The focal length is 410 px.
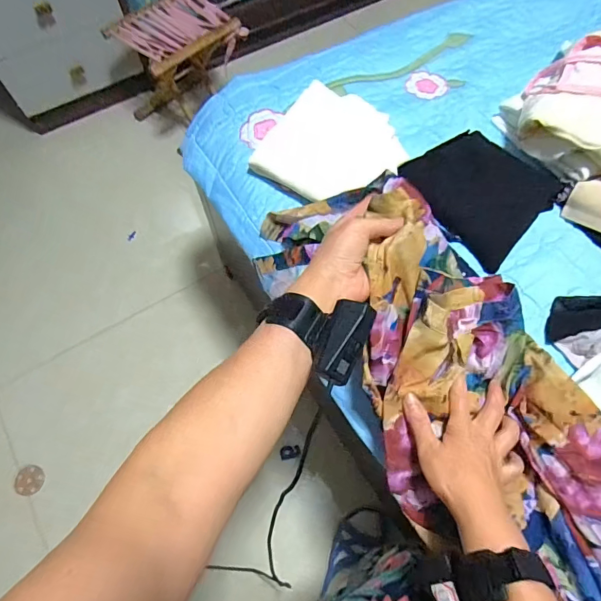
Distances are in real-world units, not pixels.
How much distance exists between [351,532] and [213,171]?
76.2 centimetres

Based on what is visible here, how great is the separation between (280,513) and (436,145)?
0.775 m

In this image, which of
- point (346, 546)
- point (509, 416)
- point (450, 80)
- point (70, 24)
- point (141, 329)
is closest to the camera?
point (509, 416)

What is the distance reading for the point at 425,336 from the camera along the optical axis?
414 millimetres

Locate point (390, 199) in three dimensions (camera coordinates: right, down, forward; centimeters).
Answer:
(9.4, -10.4, 43.5)

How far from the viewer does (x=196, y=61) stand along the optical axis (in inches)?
51.11

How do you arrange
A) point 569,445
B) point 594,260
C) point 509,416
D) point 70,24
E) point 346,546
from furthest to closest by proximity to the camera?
point 70,24 → point 346,546 → point 594,260 → point 509,416 → point 569,445

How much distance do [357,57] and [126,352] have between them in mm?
862

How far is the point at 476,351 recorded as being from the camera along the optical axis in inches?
18.32

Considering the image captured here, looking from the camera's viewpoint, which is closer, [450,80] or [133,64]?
[450,80]

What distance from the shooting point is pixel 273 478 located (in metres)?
0.912

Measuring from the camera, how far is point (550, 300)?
0.534m

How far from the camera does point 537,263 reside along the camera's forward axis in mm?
565

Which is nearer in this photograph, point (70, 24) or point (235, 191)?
point (235, 191)

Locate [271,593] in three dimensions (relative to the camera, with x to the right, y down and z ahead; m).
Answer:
(-0.060, 0.610, 0.822)

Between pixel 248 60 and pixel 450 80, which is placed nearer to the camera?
pixel 450 80

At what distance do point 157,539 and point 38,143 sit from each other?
160.6 cm

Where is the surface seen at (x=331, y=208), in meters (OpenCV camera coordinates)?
(0.040, -0.118, 0.538)

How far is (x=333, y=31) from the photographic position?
59.67 inches

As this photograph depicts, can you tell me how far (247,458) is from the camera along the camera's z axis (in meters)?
0.295

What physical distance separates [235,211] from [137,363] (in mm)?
638

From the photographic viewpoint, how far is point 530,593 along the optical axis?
11.34 inches

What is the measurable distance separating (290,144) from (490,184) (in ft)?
0.970
